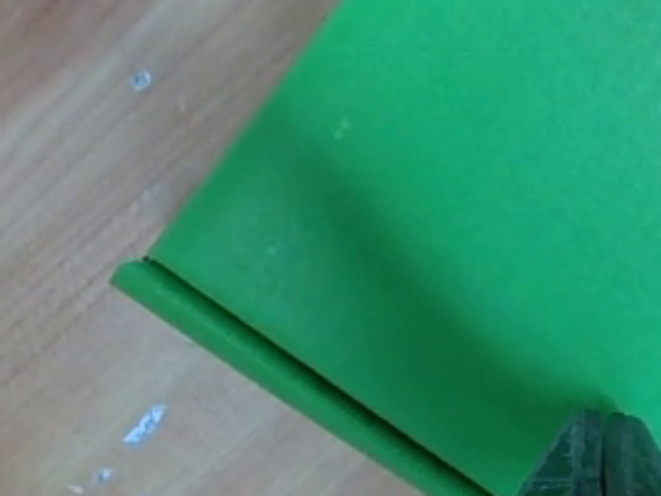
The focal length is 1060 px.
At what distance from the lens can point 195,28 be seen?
0.169 meters

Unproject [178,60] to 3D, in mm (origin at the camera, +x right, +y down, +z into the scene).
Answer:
(-21, -28, 170)

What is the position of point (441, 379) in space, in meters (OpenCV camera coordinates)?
(0.015, 0.018, 0.148)

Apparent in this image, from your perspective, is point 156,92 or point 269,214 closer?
point 269,214

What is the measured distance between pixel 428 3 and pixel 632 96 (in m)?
0.030

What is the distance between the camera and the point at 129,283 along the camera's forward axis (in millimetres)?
151

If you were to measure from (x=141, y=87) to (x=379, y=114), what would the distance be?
0.043m

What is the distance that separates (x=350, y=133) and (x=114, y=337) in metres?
0.057

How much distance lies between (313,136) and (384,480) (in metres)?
0.062

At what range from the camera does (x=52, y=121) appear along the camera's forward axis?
0.174m

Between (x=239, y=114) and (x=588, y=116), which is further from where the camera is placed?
(x=239, y=114)

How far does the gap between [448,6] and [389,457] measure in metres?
0.062

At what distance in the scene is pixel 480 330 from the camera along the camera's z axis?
14.6 cm

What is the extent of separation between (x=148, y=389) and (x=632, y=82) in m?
0.090

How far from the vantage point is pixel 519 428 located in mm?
148

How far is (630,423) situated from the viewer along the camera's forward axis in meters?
0.134

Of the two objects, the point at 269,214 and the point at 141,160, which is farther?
the point at 141,160

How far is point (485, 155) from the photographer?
144 mm

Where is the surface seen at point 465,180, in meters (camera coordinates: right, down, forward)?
(0.018, -0.009, 0.144)

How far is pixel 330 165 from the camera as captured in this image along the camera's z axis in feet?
0.478

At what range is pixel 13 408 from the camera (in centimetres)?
18.2
